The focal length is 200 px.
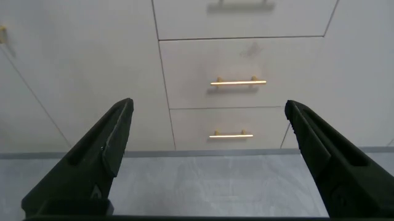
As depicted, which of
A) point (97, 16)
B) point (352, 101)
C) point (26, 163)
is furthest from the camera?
point (26, 163)

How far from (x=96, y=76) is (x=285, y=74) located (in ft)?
1.821

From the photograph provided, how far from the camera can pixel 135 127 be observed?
0.759m

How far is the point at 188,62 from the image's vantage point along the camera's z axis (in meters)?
0.566

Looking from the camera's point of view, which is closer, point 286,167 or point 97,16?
point 97,16

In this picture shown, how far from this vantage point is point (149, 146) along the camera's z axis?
33.82 inches

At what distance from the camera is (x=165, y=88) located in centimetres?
62.9

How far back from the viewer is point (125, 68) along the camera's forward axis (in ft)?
1.897

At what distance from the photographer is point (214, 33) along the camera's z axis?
1.666ft

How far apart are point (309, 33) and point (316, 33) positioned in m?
0.018

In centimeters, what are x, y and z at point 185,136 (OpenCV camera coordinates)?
(-3.9, 10.3, 79.8)

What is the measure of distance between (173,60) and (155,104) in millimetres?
183

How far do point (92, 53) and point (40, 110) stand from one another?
0.345m

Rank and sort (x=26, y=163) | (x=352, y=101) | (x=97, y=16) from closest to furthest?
(x=97, y=16)
(x=352, y=101)
(x=26, y=163)

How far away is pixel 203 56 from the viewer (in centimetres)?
55.0

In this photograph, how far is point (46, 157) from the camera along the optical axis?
0.902 m

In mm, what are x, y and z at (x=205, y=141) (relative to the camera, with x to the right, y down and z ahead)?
(40, 129, 827)

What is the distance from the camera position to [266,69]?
22.78 inches

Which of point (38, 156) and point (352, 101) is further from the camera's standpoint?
point (38, 156)

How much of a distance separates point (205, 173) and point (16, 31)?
72.9 cm

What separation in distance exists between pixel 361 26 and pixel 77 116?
2.912ft

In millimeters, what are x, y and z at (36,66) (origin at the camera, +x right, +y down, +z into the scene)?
(-454, -126, 574)

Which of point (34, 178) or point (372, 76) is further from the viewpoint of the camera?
point (34, 178)
